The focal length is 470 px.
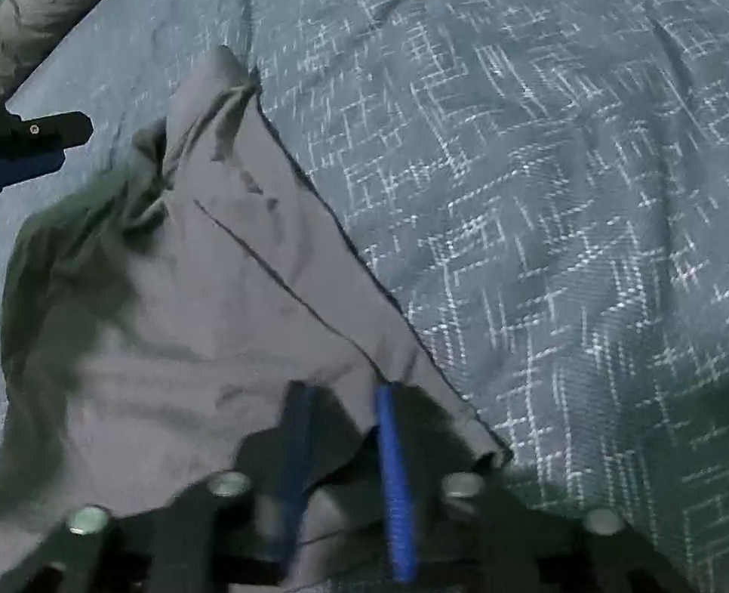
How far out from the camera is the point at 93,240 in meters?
0.211

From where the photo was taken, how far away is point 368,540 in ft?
0.357

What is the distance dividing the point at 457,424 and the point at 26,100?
78.2 cm

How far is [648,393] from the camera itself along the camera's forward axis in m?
0.096

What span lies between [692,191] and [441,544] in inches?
4.43

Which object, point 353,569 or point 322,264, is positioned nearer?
point 353,569

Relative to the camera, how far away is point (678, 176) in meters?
0.110

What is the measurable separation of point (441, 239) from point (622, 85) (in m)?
0.083

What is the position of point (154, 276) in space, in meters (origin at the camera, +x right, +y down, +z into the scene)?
(-0.088, -0.008, 0.182)

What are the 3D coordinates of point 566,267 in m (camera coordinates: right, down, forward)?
(0.054, -0.007, 0.117)

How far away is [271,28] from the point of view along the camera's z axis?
0.774ft

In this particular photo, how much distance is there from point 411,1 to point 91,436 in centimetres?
24.1

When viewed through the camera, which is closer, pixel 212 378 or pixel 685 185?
pixel 685 185

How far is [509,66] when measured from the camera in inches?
5.90

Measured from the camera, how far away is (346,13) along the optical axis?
0.208 meters

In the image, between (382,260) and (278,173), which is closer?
(382,260)

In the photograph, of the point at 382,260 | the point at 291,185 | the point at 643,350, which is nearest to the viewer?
the point at 643,350

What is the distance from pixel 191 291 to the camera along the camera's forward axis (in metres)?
0.168

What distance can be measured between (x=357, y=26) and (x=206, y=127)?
87 millimetres

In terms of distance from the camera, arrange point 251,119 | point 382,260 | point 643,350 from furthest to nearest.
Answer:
point 251,119 → point 382,260 → point 643,350

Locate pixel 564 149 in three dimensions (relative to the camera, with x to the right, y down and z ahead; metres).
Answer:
(0.061, -0.044, 0.129)

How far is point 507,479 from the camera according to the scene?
0.341ft

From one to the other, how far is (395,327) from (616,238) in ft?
0.218
